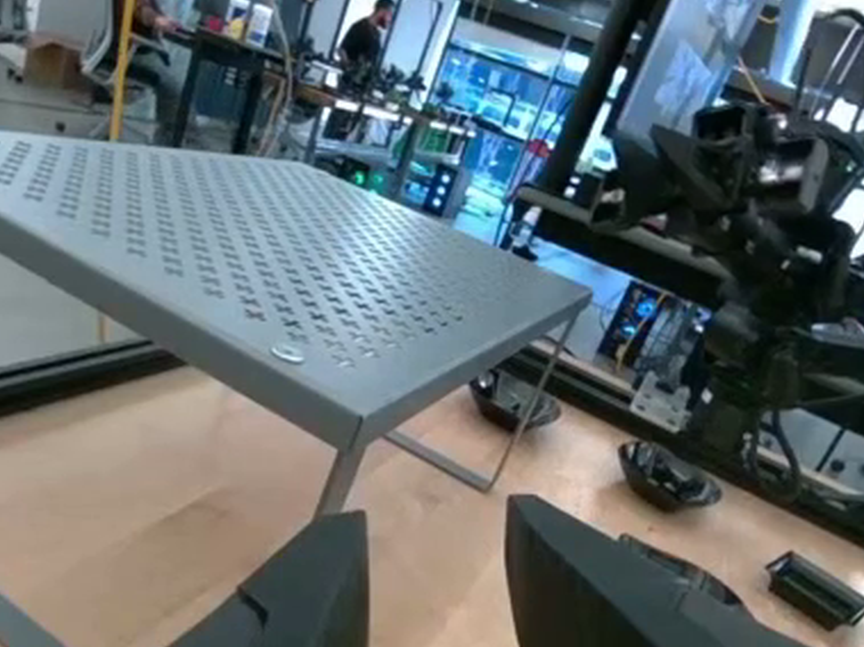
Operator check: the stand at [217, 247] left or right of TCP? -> left
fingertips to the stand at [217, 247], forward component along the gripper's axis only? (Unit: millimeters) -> 171
